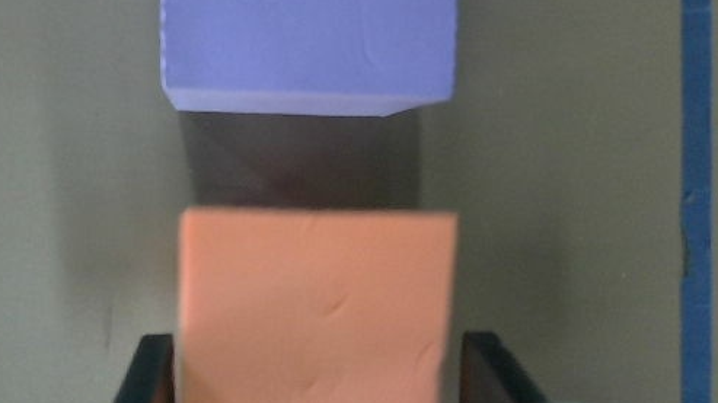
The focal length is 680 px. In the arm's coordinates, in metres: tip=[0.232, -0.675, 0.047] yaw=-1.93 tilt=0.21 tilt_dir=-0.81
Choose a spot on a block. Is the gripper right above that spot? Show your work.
Block: pixel (315, 312)
Going straight down, the gripper lands at: (320, 364)
Error right in the picture ≈ -0.002 m
Error up in the picture ≈ 0.015 m
Picture right, in the arm's axes = (cos(yaw), sin(yaw)) = (cos(-1.93), sin(-1.93)) = (-0.352, -0.936)
Picture up, in the arm's axes = (-sin(yaw), cos(yaw)) = (0.936, -0.352)
Move = error right · picture right + error up · picture up = -0.002 · (-0.352, -0.936) + 0.015 · (0.936, -0.352) = (0.015, -0.003) m
Target = tip + move = (0.232, -0.675) + (0.015, -0.003) = (0.247, -0.678) m
Length of the move = √(0.015² + (-0.003)²) = 0.015 m
Lined up (within 0.02 m)? 0.015 < 0.02, so yes
